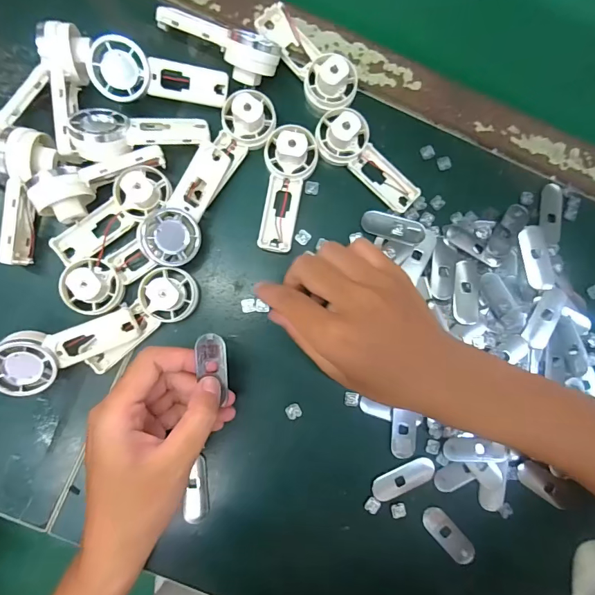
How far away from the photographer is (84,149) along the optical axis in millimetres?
276

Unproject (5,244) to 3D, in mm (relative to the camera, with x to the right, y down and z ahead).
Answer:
(-197, -36, 268)

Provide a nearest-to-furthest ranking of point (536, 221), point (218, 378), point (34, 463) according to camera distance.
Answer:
point (218, 378) < point (34, 463) < point (536, 221)

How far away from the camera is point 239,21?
0.313 metres

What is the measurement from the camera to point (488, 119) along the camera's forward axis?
32.5cm

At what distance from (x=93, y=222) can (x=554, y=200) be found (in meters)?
0.360

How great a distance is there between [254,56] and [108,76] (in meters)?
0.103

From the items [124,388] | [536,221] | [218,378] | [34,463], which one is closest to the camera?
[124,388]

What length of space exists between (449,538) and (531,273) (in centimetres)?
22.3

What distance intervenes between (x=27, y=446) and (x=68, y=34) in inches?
11.33

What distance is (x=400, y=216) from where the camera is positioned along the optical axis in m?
0.313

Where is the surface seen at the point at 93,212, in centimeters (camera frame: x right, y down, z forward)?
(-14.8, -6.2, 28.8)

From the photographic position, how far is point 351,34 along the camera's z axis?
1.044 ft

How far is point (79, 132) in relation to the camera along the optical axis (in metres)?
0.266

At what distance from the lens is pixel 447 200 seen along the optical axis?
1.039 ft

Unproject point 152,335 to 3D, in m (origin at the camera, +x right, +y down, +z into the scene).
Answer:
(-0.107, 0.028, 0.292)

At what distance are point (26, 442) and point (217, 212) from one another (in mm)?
218

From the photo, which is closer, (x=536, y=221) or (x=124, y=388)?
(x=124, y=388)

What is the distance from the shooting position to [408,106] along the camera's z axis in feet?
1.050

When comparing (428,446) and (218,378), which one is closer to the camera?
(218,378)

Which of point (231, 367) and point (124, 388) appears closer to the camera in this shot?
point (124, 388)

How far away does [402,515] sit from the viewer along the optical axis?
30.1 cm

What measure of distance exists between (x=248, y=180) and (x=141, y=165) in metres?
0.077
